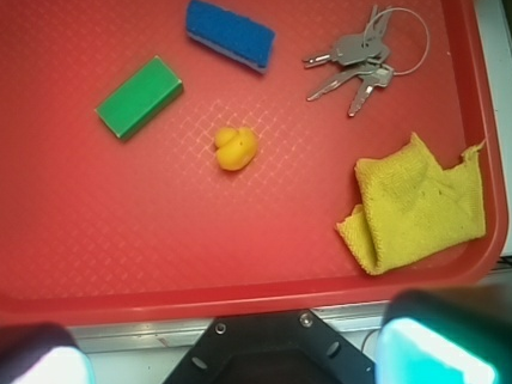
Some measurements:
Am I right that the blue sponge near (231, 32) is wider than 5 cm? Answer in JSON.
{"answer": false}

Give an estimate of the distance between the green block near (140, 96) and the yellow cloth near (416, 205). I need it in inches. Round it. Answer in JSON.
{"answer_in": 8}

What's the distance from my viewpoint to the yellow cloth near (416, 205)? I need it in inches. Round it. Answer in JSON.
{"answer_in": 11}

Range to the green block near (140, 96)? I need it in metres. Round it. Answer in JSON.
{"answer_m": 0.28}

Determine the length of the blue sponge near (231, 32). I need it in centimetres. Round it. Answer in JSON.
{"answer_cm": 7}

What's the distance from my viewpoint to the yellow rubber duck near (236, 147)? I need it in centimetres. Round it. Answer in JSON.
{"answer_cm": 26}

